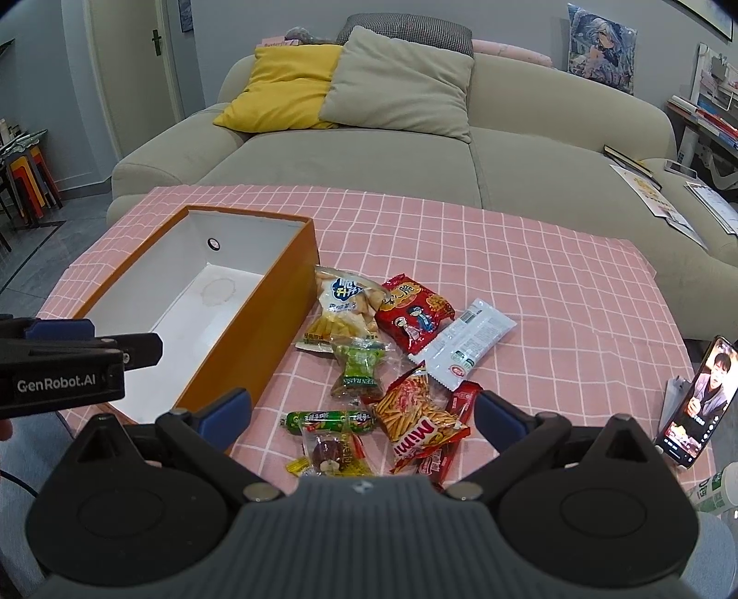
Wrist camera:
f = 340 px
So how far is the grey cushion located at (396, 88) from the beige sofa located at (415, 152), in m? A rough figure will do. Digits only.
0.27
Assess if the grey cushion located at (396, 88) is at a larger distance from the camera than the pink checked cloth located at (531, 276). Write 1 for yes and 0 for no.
1
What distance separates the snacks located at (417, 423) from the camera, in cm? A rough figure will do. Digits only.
29
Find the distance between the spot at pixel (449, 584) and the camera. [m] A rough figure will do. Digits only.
0.03
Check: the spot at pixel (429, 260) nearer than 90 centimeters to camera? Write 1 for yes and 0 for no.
1
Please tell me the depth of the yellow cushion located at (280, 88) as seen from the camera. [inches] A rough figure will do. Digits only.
36
